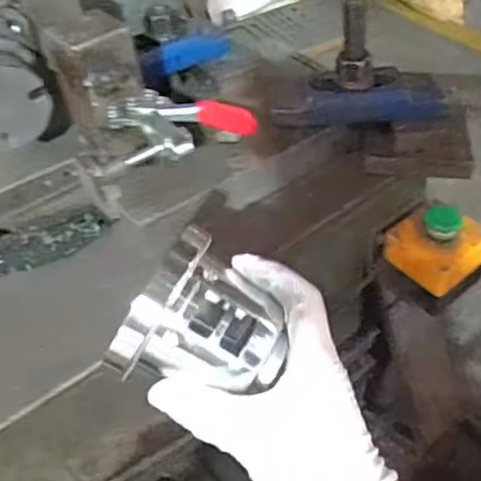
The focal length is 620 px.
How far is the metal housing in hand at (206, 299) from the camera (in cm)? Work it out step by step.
Opposite edges: (207, 232), (110, 367)
Real span ≈ 9.2 cm
Span in pixels = √((207 - 110)² + (367 - 232)²) = 166 px
Depth = focal length × real span / span in pixels = 620 × 9.2 / 166 = 34.4 cm
